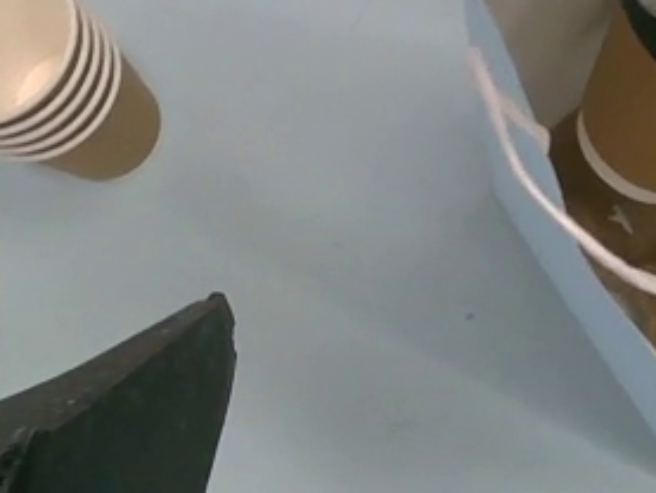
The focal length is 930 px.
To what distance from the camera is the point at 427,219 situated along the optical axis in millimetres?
529

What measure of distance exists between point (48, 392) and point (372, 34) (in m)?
0.47

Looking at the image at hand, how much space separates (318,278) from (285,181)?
0.06 metres

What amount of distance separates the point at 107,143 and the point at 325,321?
150 millimetres

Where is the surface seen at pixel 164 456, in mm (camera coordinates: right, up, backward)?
(-21, -27, -127)

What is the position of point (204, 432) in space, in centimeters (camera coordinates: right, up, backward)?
(-1.7, -2.7, -14.2)

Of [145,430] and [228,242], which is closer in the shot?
[145,430]

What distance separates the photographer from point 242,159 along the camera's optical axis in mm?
561

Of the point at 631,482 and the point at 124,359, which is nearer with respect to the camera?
the point at 124,359

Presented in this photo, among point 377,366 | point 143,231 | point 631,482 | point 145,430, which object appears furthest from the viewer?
point 143,231

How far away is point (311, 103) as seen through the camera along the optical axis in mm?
560

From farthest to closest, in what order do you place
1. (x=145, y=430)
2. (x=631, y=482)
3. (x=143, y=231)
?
1. (x=143, y=231)
2. (x=631, y=482)
3. (x=145, y=430)

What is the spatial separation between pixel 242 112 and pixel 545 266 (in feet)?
0.67

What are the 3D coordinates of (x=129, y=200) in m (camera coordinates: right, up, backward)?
(-0.113, 0.028, -0.571)

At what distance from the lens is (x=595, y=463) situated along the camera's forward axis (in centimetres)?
47.9

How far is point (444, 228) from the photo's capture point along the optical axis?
525mm

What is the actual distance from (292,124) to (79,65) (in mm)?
140

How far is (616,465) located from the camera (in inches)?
18.77

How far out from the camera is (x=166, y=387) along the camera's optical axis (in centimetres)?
12.8

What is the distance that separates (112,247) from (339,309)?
13.9 cm

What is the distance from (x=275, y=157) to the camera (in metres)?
0.56

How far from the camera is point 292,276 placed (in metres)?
0.54

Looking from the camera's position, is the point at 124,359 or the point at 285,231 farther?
the point at 285,231
